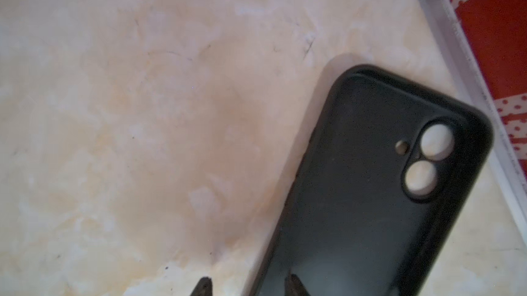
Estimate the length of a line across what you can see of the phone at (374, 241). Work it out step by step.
Real size ≈ 8.2 cm
Edge pixels: (285, 204), (431, 265)
Size in the image = √((431 − 285)² + (265 − 204)²) = 158 px
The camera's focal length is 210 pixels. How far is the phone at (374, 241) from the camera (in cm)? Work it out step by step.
Distance = focal length × real size ÷ size in the image = 210 × 8.2 ÷ 158 = 10.9 cm
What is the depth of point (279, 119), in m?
0.104
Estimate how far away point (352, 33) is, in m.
0.100
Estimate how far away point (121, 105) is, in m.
0.103
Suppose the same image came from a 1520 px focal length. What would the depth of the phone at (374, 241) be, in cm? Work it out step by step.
Distance = focal length × real size ÷ size in the image = 1520 × 8.2 ÷ 158 = 78.9 cm
